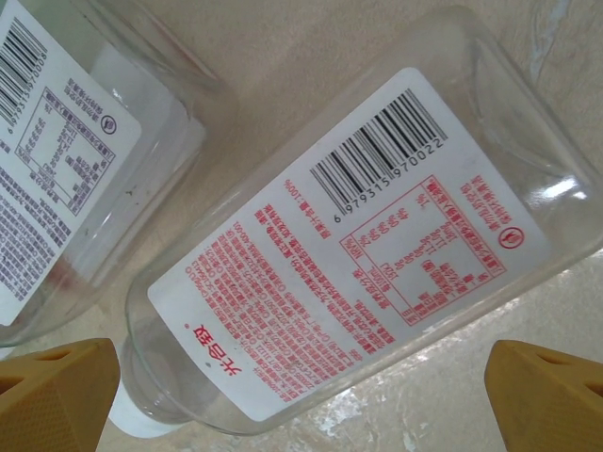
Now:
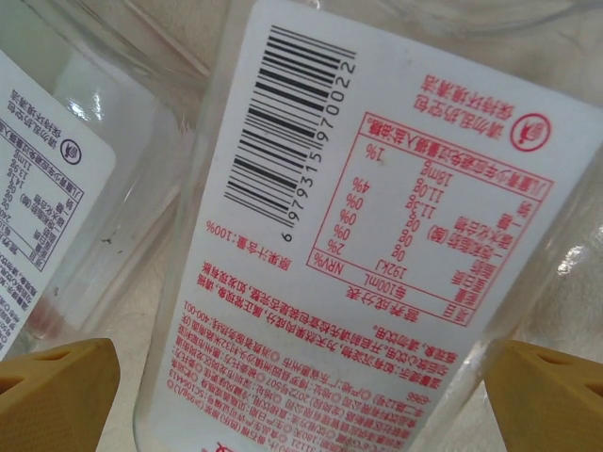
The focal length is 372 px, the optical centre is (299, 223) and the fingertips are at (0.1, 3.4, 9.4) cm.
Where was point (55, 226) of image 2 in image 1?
[90, 180]
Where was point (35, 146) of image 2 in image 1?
[81, 119]
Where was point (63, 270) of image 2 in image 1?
[93, 215]
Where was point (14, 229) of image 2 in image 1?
[58, 183]
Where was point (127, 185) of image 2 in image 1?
[148, 152]
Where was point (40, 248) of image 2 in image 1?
[76, 197]
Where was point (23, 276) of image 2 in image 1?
[60, 220]
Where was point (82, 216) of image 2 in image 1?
[112, 173]
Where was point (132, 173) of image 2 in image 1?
[152, 143]
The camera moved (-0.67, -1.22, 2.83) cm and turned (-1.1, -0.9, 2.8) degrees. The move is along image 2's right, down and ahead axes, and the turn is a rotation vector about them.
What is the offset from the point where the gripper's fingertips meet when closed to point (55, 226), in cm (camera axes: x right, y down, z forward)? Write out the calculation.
In image 1: (90, 180)
Lens distortion: small
Without the rotation = (90, 180) rotated by (1.1, 0.9, -2.8) degrees = (95, 183)
Parallax in y = 183 - 226 = -43 px
Pixels from centre = 183 - 223 = -40 px
Depth = (focal length * move down - pixels from centre * move ahead) / parallax = (372 * (-1.22) - (-40) * 2.83) / (-43) = (-453.84 - (-113.2)) / (-43) = -340.64 / (-43) = 7.9 cm
Right of the camera = (x - centre x) * depth / focal length = (55 - 299) * 7.9 / 372 = -5.2 cm
Down from the camera = (y - centre y) * depth / focal length = (226 - 223) * 7.9 / 372 = 0.1 cm
Offset = (right, down, depth) - fingertips = (-5.2, 0.1, 7.9) - (0.1, 3.4, 9.4) = (-5.3, -3.3, -1.5) cm
Between the fingers? no
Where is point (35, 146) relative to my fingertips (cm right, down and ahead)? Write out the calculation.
In image 1: (81, 119)
Lens distortion: small
Without the rotation = (81, 119) rotated by (1.1, 0.9, -2.8) degrees = (83, 123)
Parallax in x = 83 - 35 = 48 px
Pixels from centre = 83 - 299 = -216 px
Depth = (focal length * move right - pixels from centre * move ahead) / parallax = (372 * (-0.67) - (-216) * 2.83) / 48 = (-249.24 - (-611.28)) / 48 = 362.04 / 48 = 7.5 cm
Right of the camera = (x - centre x) * depth / focal length = (35 - 299) * 7.5 / 372 = -5.3 cm
Down from the camera = (y - centre y) * depth / focal length = (146 - 223) * 7.5 / 372 = -1.6 cm
Offset = (right, down, depth) - fingertips = (-5.3, -1.6, 7.5) - (0.1, 3.4, 9.4) = (-5.4, -5.0, -1.9) cm
Between the fingers? no
